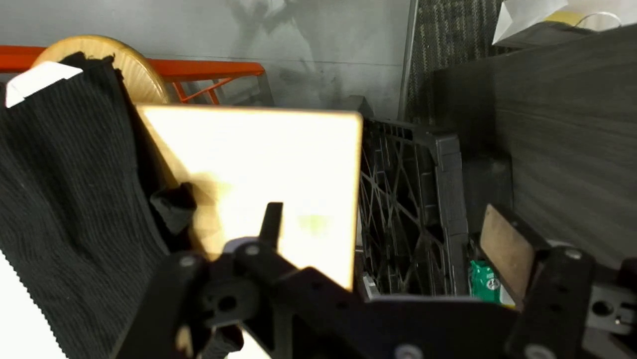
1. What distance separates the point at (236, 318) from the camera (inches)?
4.5 in
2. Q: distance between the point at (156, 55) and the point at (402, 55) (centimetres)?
91.5 cm
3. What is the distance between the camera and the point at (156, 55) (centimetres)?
138.3 cm
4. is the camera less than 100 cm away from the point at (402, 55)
No
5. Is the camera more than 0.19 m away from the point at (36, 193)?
Yes
